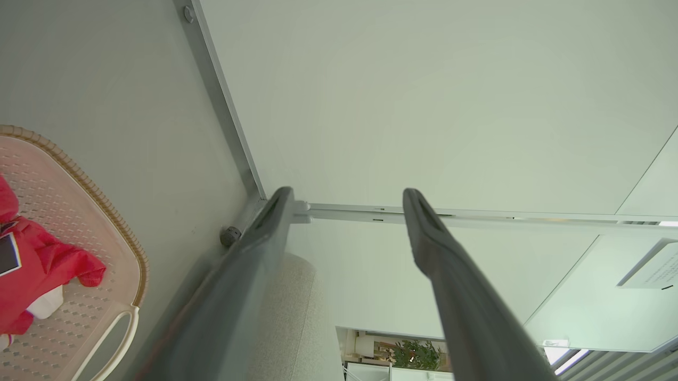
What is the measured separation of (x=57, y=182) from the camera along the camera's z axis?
259 mm

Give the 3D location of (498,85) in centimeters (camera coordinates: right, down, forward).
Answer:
(34.4, -22.7, 54.8)

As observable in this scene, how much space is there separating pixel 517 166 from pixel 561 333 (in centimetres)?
103.2

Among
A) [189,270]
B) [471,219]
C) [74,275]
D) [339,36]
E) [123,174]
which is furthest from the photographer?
[471,219]

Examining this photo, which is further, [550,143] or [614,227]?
[614,227]

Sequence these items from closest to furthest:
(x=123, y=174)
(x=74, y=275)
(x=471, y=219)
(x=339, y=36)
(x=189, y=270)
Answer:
(x=74, y=275)
(x=123, y=174)
(x=339, y=36)
(x=189, y=270)
(x=471, y=219)

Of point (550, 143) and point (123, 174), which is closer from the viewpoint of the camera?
point (123, 174)

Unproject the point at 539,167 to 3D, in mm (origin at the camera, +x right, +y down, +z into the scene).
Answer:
(517, -58, 659)

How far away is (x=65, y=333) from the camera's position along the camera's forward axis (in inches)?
11.57

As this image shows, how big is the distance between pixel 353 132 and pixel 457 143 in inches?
10.46

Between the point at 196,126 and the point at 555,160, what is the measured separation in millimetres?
900

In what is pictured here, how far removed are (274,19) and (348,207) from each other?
1.841ft

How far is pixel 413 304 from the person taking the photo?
1196 millimetres

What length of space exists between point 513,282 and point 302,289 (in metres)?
0.827

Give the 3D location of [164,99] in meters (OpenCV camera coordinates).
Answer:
(-0.369, -0.192, 0.539)

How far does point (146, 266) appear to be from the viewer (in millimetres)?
354

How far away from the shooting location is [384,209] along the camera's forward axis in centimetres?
85.2

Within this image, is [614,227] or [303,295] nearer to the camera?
[303,295]

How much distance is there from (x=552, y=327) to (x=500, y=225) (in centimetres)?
75.8

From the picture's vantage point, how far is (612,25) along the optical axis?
0.435m

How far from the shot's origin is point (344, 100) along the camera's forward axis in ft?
2.041

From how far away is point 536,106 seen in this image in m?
0.560

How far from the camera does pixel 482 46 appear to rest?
50.5 centimetres
